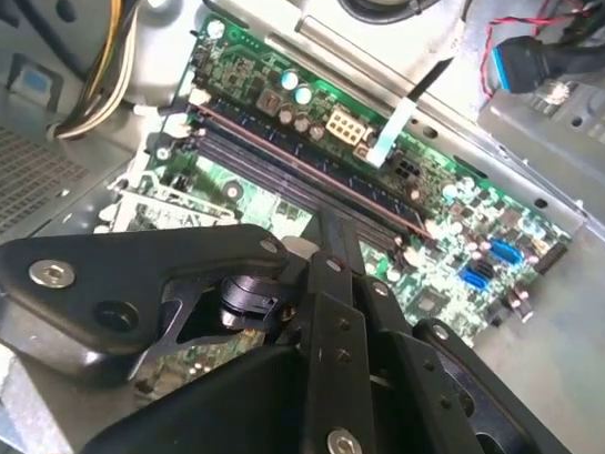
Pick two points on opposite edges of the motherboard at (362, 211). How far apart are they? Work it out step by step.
Physical span ≈ 24.1 cm
Opposite edges: (166, 120), (529, 289)
Span in pixels = √((529 - 166)² + (289 - 120)²) = 400 px
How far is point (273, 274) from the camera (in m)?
0.11
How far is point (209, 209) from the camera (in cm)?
25.9
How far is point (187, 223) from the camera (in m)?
0.27
